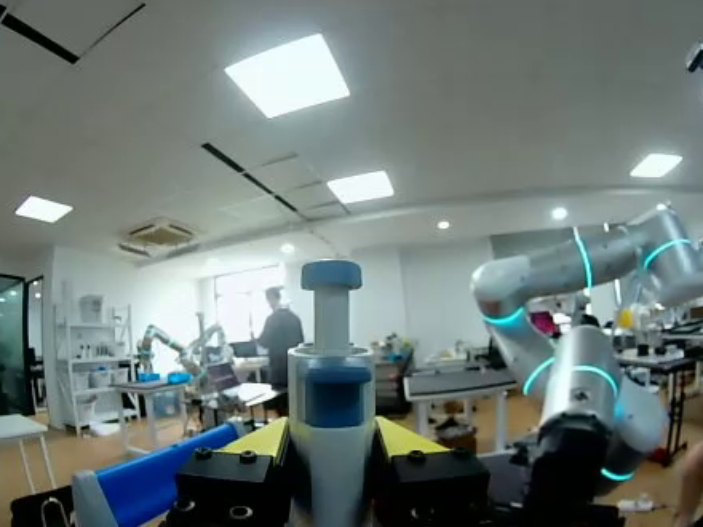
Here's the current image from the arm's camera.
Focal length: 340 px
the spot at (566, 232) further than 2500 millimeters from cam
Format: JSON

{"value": true}

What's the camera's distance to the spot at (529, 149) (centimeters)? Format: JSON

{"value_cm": 288.8}

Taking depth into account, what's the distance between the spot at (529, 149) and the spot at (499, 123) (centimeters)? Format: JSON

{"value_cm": 64.2}

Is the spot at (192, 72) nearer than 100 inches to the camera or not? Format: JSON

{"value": true}

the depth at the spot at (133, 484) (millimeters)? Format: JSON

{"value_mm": 241}

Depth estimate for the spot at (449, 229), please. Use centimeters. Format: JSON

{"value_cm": 496.9}

